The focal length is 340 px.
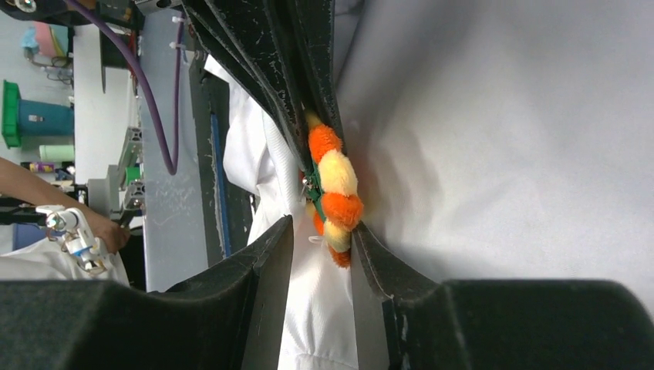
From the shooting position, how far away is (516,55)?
0.344 ft

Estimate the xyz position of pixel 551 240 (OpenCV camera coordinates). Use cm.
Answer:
(6.4, 1.7, 9.7)

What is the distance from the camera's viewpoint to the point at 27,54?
2.319m

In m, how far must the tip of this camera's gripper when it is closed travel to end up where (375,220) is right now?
0.026

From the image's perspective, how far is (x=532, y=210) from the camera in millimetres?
101

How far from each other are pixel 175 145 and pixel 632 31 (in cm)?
44.4

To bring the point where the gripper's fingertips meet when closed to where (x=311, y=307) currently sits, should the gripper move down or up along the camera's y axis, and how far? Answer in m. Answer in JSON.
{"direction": "down", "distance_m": 0.041}

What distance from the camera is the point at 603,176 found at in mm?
87

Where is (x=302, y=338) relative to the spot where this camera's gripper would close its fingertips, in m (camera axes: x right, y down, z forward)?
(-0.008, 0.054, 0.007)

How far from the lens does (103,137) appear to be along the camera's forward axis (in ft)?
7.318

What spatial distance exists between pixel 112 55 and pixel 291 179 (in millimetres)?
789

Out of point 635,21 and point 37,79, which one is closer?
point 635,21

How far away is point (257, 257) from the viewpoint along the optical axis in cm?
9.4

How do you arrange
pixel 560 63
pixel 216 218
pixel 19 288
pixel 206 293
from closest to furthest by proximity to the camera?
pixel 19 288
pixel 206 293
pixel 560 63
pixel 216 218

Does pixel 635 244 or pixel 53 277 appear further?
pixel 53 277

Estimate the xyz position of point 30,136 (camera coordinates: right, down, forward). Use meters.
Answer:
(-1.938, -0.299, 2.118)

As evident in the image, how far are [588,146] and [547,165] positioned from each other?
1.1 cm

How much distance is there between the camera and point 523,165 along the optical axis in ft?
0.339

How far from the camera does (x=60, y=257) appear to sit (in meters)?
0.841

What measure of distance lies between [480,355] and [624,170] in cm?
8.4

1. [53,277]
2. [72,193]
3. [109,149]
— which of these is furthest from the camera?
[109,149]

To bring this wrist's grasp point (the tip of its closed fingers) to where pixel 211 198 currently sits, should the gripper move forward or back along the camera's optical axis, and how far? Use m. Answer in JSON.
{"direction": "forward", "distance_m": 0.184}

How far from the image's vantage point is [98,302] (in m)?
0.032

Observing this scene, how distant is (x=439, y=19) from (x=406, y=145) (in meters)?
0.049

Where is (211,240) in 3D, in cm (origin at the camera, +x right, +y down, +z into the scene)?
(-12.2, 5.8, 33.5)

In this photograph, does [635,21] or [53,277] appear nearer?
[635,21]

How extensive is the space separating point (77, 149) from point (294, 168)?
8.442 feet
